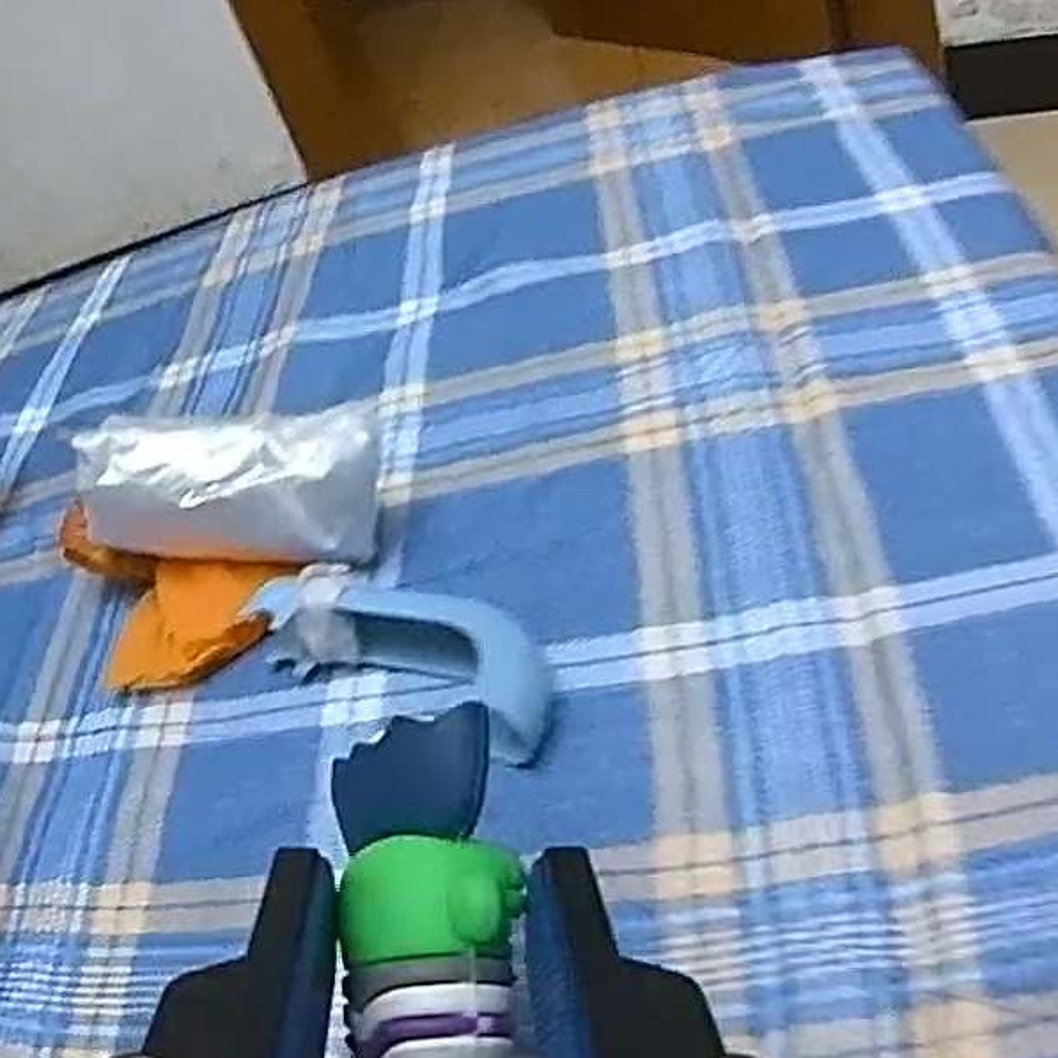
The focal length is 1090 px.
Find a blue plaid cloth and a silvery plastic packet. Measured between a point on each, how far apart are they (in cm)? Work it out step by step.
Blue plaid cloth: at (936, 746), depth ≈ 17.2 cm
Silvery plastic packet: at (266, 482), depth ≈ 23.6 cm
Difference in the image plane ≈ 13.3 cm
Depth difference = 23.6 − 17.2 = 6.4 cm
Straight-line distance = √(difference in the image plane² + depth difference²) = √(13.3² + 6.4²) = 14.8 cm
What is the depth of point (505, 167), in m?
0.379
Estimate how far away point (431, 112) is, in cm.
205.6
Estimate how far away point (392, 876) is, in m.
0.114
